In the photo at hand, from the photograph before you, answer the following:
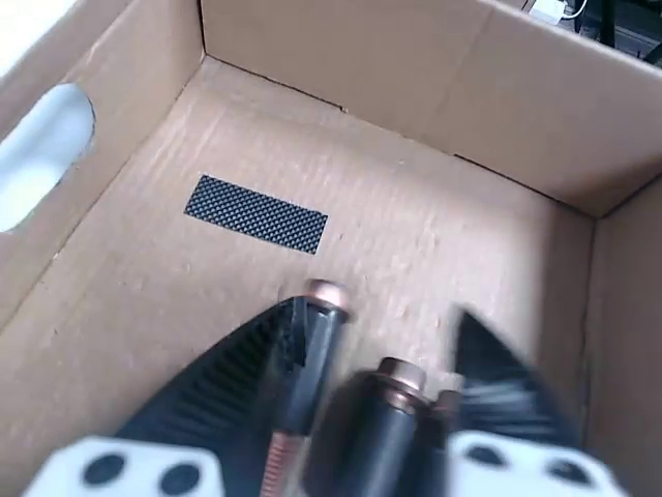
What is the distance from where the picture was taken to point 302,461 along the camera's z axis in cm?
14.0

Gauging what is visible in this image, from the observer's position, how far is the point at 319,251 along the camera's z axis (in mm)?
171

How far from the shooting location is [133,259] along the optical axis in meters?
0.160

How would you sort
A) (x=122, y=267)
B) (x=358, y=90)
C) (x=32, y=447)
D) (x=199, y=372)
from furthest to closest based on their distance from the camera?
(x=358, y=90)
(x=122, y=267)
(x=32, y=447)
(x=199, y=372)

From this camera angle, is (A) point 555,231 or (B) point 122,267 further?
(A) point 555,231

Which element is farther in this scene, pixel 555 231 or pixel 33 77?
pixel 555 231

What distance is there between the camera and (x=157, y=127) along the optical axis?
18.3 cm

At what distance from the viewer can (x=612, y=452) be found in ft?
0.444

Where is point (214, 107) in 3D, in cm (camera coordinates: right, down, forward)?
(-5.1, -5.8, 19.2)

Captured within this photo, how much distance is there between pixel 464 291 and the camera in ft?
0.568

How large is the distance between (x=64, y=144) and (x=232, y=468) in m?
0.151

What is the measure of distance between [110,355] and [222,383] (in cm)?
6.6

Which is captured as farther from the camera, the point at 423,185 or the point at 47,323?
the point at 423,185

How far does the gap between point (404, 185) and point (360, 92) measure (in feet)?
0.136

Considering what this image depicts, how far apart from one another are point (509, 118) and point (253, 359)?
0.420 feet

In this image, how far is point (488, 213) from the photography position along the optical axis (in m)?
0.190

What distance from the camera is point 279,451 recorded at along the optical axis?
0.428 feet

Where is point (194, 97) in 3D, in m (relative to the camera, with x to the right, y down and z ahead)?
(-0.060, -0.062, 0.192)

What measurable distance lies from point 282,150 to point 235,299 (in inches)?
2.57

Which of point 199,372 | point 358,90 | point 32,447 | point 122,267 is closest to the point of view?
point 199,372

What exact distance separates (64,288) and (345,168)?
0.358 ft

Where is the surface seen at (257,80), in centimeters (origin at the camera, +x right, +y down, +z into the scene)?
(-3.6, -7.2, 20.0)

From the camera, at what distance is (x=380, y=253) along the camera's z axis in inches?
6.89
